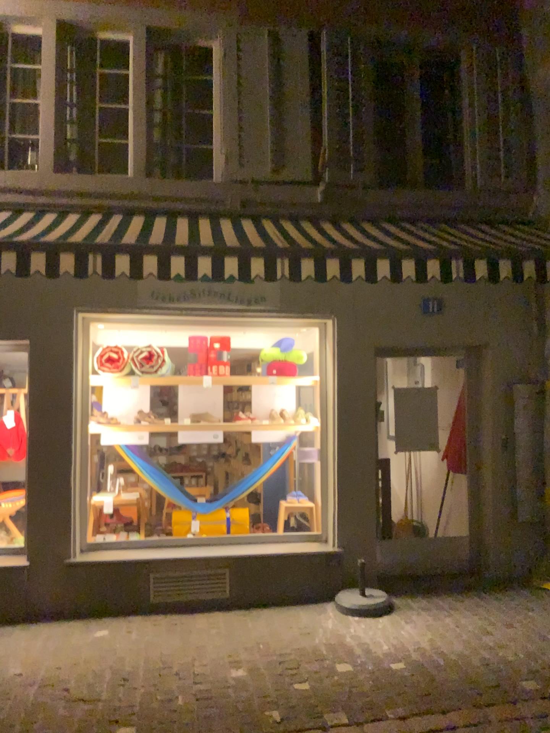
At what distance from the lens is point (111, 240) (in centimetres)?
410

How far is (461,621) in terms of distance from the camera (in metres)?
4.56

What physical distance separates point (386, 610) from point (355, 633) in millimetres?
459

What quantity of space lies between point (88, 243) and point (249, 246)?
1.05 metres

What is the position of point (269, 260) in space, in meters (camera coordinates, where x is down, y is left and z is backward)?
(-0.64, 0.03, -3.99)

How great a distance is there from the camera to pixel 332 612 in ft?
15.7

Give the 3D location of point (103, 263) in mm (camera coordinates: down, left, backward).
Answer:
(-587, 1054, -3791)

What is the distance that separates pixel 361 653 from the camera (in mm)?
4059

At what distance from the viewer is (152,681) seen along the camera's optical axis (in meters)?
3.75

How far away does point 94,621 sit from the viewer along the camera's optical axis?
15.8 feet

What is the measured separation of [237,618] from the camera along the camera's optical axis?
4.78 m

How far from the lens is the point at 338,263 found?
13.2ft

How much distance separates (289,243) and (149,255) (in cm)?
102

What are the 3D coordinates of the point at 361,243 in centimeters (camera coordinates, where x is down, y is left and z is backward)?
(-82, -62, -438)

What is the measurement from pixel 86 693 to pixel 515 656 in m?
2.70

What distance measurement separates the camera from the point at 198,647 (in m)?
4.23
